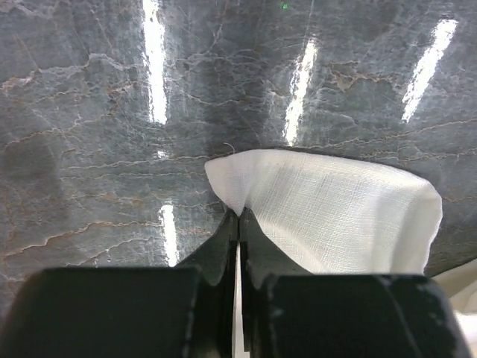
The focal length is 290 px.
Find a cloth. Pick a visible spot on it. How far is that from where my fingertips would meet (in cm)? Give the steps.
Where the fingertips would meet: pixel (239, 217), depth ≈ 14.9 cm
Cloth: pixel (341, 215), depth ≈ 15.0 cm
Forward = object depth - fingertip depth = 15.0 - 14.9 = 0.1 cm
Right of the fingertips ≈ 5.2 cm
Down from the fingertips ≈ 0.0 cm
Straight-line distance = sqrt(forward^2 + right^2 + down^2) = sqrt(0.1^2 + 5.2^2 + 0.0^2) = 5.2 cm
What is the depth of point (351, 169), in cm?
13.5
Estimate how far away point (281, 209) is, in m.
0.148
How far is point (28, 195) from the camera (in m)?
0.139
